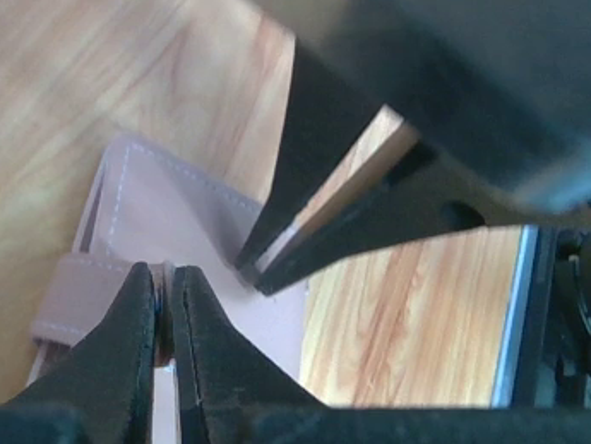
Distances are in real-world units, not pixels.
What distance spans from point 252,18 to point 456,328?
0.145m

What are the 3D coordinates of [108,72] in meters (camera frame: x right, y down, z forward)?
(-0.055, -0.044, 0.210)

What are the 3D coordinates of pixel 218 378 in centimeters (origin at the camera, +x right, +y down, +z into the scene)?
(-0.9, 1.8, 8.8)

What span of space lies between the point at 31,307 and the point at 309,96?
0.089 meters

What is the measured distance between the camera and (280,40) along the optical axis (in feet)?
0.902

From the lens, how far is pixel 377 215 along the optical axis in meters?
0.149

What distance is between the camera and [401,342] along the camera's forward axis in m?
0.279

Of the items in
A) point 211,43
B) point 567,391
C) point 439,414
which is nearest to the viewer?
point 439,414

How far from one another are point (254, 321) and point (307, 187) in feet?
0.212

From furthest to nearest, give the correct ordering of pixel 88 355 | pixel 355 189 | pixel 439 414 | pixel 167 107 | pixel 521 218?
pixel 167 107
pixel 355 189
pixel 521 218
pixel 88 355
pixel 439 414

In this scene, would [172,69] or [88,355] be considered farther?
[172,69]

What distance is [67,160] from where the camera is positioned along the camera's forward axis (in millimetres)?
193

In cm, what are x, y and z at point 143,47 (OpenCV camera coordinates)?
(-4.7, -5.4, 22.3)

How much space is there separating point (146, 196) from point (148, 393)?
0.118m

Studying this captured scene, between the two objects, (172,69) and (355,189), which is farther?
(172,69)

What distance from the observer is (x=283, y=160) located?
0.155m

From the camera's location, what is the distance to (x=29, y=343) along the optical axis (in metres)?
0.172

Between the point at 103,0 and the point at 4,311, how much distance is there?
0.101m

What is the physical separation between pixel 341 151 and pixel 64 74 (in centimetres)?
9.8

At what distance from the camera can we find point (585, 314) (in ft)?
1.169

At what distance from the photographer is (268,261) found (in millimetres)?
192

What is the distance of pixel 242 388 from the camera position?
8.5 centimetres
